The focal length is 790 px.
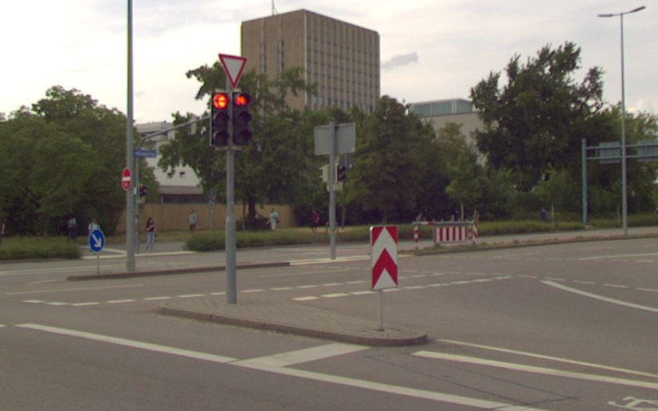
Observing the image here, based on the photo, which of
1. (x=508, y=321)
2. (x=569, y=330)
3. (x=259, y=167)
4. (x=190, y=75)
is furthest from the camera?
(x=190, y=75)

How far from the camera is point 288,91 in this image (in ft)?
181

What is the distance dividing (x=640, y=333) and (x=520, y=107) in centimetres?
7195

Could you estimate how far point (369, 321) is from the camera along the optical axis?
10826 millimetres

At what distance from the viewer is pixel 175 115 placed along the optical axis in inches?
2009

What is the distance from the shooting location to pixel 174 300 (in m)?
14.0

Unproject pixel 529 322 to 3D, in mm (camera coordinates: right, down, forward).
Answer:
(2947, 1666, 11848)

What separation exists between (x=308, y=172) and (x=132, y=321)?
132 feet

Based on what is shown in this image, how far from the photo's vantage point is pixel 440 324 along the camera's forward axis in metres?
11.4

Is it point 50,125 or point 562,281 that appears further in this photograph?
point 50,125

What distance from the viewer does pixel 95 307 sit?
13.2 meters

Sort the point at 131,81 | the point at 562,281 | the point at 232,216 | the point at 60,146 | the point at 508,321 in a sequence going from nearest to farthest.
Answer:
the point at 508,321 < the point at 562,281 < the point at 131,81 < the point at 60,146 < the point at 232,216

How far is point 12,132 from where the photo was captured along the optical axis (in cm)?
3957

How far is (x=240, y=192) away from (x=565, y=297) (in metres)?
37.6

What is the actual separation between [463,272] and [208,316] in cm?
1055

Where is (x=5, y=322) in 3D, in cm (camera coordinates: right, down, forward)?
(-453, 159, 1107)

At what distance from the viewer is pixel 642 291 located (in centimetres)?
1579

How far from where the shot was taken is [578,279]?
17669mm

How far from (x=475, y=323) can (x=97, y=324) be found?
532 centimetres

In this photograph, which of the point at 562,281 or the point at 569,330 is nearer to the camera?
the point at 569,330

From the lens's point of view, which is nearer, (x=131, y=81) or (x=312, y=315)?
(x=312, y=315)

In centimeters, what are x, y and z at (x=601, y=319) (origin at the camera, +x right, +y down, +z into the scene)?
(410, 167, 1214)

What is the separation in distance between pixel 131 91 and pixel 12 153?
21.5 metres
